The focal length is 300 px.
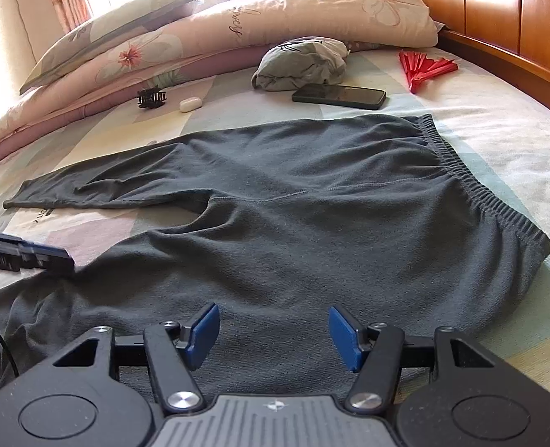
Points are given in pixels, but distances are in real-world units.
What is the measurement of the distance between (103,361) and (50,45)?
9.878ft

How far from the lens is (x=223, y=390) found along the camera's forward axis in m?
0.169

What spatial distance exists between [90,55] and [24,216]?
676 mm

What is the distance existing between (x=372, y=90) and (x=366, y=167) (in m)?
0.281

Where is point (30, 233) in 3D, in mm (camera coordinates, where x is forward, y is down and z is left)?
(379, 10, 388)

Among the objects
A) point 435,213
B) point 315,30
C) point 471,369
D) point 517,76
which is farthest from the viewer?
point 315,30

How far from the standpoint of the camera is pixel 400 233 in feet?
0.760

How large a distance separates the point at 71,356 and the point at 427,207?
0.828 feet

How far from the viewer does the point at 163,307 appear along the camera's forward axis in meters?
0.228

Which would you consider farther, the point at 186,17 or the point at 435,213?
the point at 186,17

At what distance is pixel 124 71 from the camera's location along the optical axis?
2.537 feet

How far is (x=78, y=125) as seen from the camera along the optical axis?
817mm

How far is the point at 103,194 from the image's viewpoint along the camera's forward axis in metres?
0.407

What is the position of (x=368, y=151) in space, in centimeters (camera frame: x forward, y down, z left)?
(32.9, -8.2, -10.4)

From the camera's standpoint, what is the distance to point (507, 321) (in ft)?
0.517

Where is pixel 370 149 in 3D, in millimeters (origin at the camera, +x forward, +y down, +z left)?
(329, -83, -106)

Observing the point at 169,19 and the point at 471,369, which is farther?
the point at 169,19

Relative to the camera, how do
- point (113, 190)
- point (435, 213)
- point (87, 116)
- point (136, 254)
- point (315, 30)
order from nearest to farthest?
point (435, 213) < point (136, 254) < point (113, 190) < point (315, 30) < point (87, 116)

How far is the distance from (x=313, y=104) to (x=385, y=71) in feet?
0.814

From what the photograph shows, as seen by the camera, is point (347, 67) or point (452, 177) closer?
point (452, 177)

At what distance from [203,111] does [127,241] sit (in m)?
0.372

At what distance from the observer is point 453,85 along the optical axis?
498mm

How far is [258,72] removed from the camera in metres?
0.574
